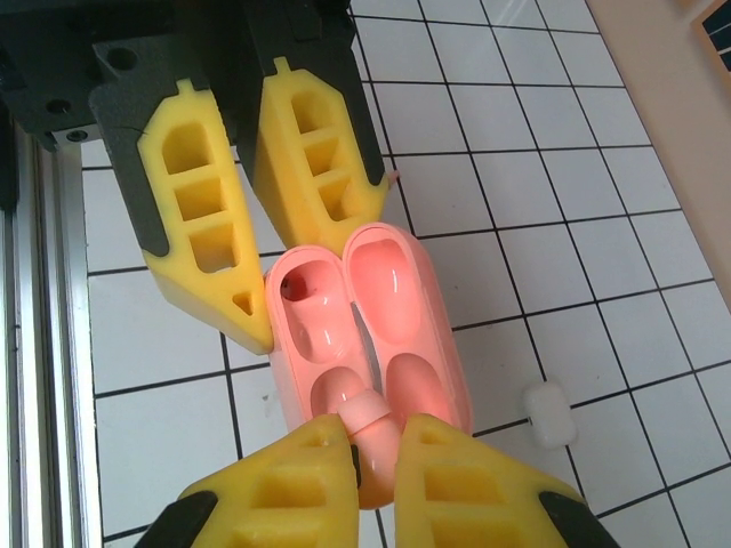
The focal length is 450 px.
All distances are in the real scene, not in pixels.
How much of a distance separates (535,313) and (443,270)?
4.36 inches

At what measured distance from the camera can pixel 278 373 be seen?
0.400 feet

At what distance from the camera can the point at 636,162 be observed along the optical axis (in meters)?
0.603

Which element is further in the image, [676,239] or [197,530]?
[676,239]

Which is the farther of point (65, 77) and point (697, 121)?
point (697, 121)

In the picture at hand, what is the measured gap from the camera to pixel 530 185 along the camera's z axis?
536 millimetres

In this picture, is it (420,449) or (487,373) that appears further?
(487,373)

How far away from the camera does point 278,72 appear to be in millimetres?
109

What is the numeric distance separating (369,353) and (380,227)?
1.22 inches

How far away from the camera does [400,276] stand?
0.357 ft

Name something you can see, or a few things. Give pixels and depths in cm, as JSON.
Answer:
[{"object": "tiled floor", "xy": [594, 206], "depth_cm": 55.5}, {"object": "case", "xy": [394, 275], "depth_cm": 11.0}, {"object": "aluminium rail", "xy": [51, 344], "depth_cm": 34.4}, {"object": "earbud", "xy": [368, 412], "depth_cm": 8.7}]

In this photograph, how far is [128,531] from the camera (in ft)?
1.043

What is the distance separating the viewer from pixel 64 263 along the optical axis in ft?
1.200

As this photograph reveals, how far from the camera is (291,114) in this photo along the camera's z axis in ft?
0.367

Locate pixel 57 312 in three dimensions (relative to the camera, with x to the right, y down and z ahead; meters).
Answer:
(-0.242, 0.026, 0.352)

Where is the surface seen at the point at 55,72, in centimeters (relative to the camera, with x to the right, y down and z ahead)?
(-7.8, -5.2, 11.2)

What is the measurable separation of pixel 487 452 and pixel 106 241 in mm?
393

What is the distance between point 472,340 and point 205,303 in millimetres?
372
